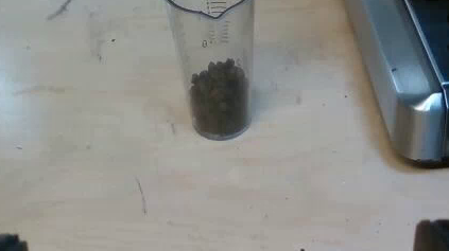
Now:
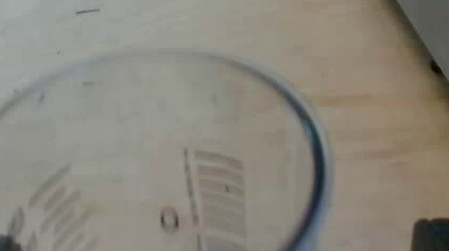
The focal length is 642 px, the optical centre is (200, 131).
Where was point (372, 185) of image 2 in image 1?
[296, 20]
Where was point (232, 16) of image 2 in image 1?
out of view
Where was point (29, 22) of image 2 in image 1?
out of view
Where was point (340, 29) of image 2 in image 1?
out of view
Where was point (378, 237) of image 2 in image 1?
[294, 40]
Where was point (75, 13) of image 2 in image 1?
out of view
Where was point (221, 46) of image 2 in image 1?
out of view
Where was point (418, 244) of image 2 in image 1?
on the gripper
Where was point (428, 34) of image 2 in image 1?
out of view
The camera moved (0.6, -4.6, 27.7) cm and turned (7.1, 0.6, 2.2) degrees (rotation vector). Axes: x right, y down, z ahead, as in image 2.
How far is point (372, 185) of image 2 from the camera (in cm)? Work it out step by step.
In image 1: (296, 20)
Lens distortion: small
With the camera's turn undone = (296, 20) rotated by (-7.1, -0.6, -2.2) degrees = (285, 97)
Parallax in y = 97 - 185 = -88 px
Pixels from centre = 97 - 131 = -34 px
Depth = (focal length · move down - pixels from centre · move ahead) / parallax = (642 · (-4.6) - (-34) · 27.7) / (-88) = (-2953.2 - (-941.8)) / (-88) = -2011.4 / (-88) = 22.9 cm
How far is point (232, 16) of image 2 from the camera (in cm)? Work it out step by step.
In image 1: out of view, so can't triangulate
Depth by eye ≈ 31.8 cm
